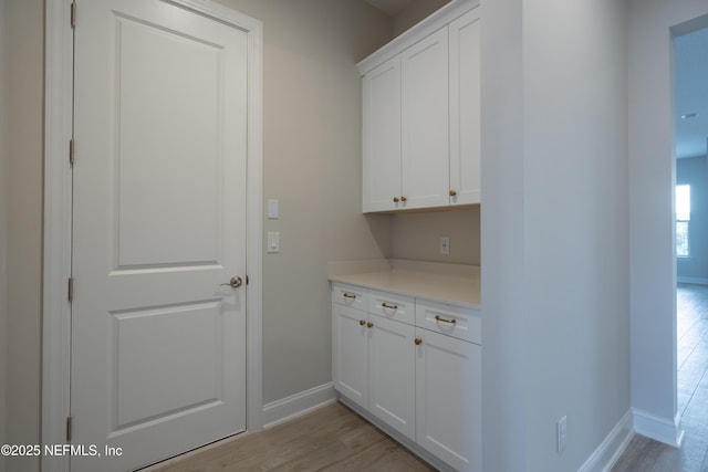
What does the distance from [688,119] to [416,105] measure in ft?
18.4

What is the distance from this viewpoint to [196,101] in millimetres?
1802

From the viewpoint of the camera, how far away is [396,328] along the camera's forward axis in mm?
1799

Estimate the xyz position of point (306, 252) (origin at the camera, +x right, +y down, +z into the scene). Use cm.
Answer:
(-32, 11, 223)

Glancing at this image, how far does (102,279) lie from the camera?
5.13 ft

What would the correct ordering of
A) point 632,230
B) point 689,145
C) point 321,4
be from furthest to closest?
1. point 689,145
2. point 321,4
3. point 632,230

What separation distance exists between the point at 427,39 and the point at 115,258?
6.82 ft

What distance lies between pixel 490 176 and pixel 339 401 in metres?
1.87

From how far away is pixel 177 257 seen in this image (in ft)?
5.76

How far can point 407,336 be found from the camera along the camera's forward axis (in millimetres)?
1734

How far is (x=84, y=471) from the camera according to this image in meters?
1.52

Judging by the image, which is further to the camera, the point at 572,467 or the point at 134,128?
the point at 134,128

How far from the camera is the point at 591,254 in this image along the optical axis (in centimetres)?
153

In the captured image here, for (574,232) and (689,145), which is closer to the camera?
(574,232)

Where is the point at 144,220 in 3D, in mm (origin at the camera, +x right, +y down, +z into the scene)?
(-1056, -78, 1664)

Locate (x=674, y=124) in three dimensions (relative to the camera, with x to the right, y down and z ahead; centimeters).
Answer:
(178, -62, 184)

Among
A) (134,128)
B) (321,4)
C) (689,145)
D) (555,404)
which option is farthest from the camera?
(689,145)

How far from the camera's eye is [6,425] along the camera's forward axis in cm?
135

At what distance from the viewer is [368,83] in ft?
8.00

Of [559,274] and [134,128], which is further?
[134,128]

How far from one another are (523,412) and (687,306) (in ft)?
20.2

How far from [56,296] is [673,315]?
307cm

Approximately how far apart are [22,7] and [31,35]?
11 centimetres
